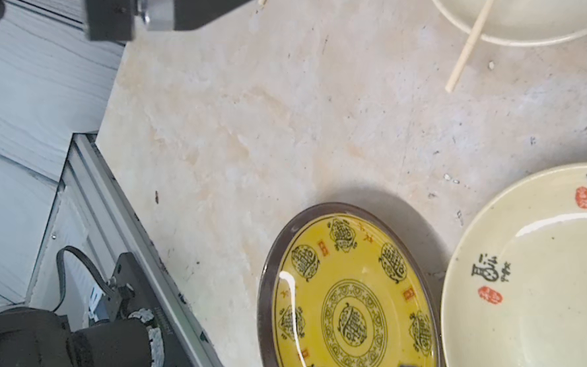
Straight-line distance, the spot at pixel (x=114, y=97) to the spot at pixel (x=8, y=280)? Report lengths in centimeters. Looks like 30.4 cm.
Which is farther away in this picture, the spot at pixel (x=8, y=280) or the spot at pixel (x=114, y=97)? It's the spot at pixel (x=8, y=280).
camera to the spot at pixel (x=189, y=120) distance pls
Report lengths in centimeters. About 44.9 cm from the camera.
